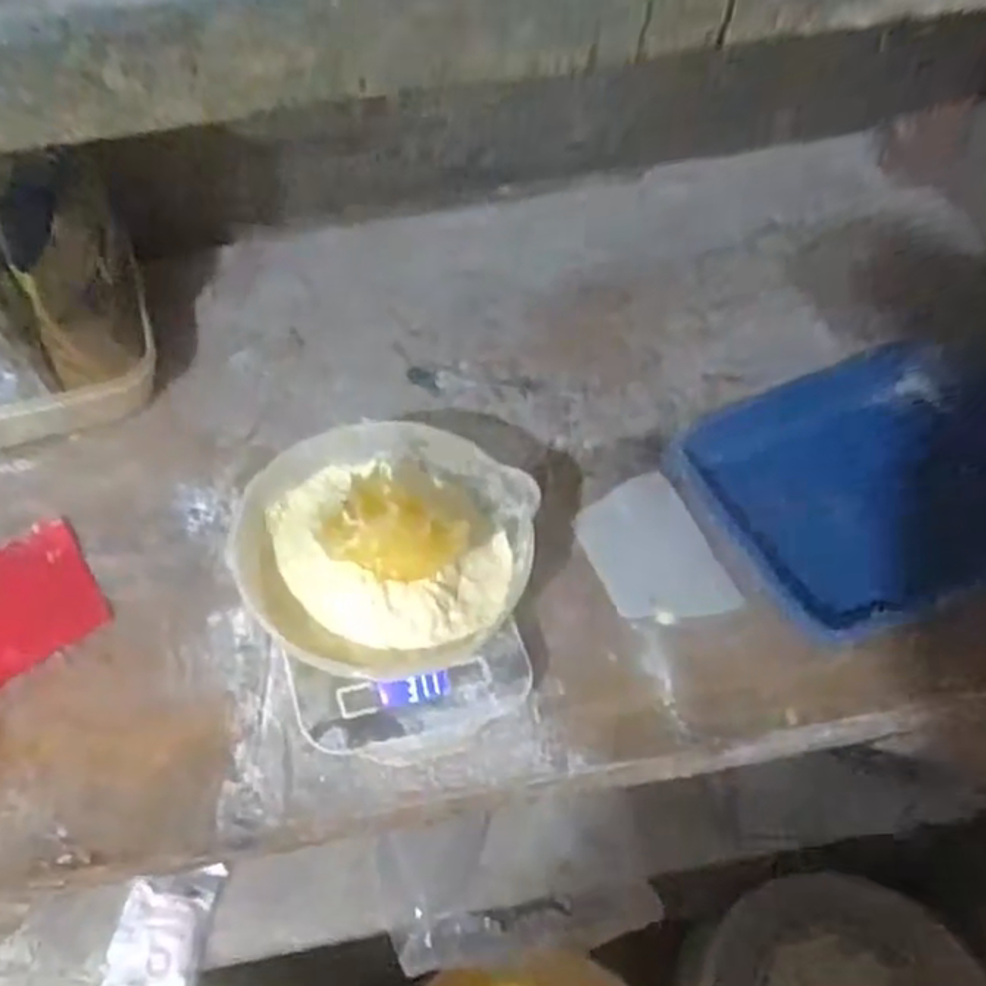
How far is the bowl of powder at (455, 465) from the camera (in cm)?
55.1
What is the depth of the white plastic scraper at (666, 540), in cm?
61.8
